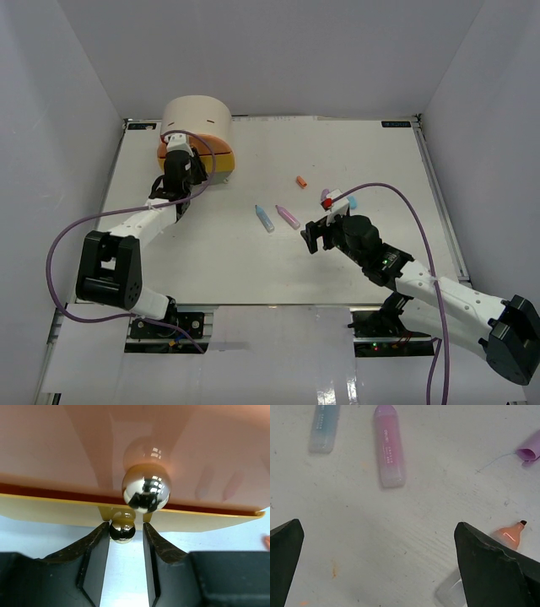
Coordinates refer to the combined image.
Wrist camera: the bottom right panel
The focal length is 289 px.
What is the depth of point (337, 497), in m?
0.279
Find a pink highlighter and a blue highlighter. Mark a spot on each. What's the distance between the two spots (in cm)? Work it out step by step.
Pink highlighter: at (387, 441), depth ≈ 28.3 cm
Blue highlighter: at (325, 408), depth ≈ 29.6 cm
Gap in the image plane ≈ 7.5 cm
Depth gap = 29.6 − 28.3 = 1.3 cm
Straight-line distance = √(gap in the image plane² + depth gap²) = √(7.5² + 1.3²) = 7.6 cm
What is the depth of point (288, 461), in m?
0.293
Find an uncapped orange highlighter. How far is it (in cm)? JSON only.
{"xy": [507, 535], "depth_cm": 25.6}
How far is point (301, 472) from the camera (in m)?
0.289
